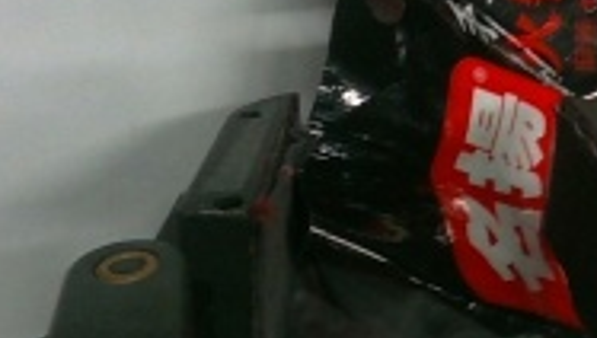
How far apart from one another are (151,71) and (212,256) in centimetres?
5.2

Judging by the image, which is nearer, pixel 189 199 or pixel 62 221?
pixel 189 199

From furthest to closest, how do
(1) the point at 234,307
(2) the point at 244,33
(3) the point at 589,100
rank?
(2) the point at 244,33
(3) the point at 589,100
(1) the point at 234,307

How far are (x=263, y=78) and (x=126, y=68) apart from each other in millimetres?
22

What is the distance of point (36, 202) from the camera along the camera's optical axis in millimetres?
104

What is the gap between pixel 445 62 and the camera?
10.5cm

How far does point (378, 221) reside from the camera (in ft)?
0.296

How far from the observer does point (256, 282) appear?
0.072 meters

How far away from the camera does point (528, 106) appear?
0.338 feet

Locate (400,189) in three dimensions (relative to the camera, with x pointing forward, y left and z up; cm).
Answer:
(9.2, -1.4, -0.3)

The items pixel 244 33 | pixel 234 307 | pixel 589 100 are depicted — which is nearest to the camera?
pixel 234 307

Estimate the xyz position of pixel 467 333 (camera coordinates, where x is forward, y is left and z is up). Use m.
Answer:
(0.099, -0.024, -0.023)

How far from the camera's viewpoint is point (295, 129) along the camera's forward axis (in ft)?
0.305

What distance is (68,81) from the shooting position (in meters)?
0.111

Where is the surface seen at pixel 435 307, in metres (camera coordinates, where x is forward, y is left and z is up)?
(0.097, -0.019, -0.019)

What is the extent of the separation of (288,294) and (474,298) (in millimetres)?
29

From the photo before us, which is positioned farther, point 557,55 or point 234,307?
point 557,55

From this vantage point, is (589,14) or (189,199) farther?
(589,14)

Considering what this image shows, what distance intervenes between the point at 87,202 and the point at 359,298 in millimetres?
42

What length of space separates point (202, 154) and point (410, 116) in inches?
1.37

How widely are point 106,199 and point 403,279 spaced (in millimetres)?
45

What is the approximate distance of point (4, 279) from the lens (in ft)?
0.329

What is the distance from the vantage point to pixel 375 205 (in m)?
0.090
